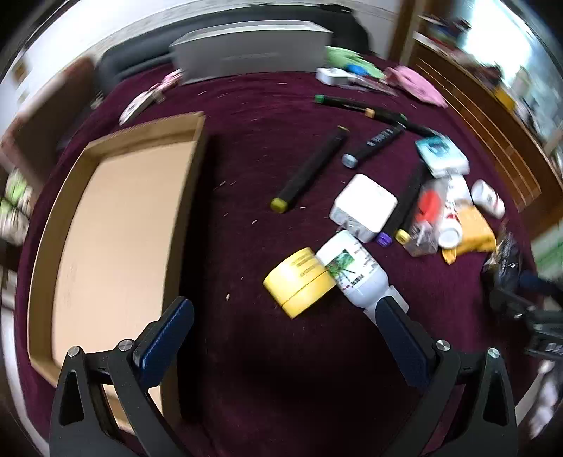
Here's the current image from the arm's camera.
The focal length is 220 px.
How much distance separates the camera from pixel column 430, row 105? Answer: 32.7 cm.
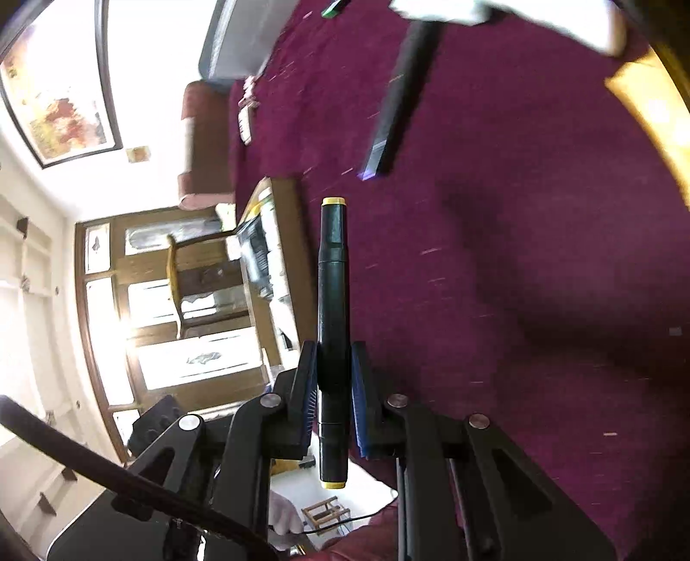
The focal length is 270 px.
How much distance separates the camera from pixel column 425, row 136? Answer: 13.4 cm.
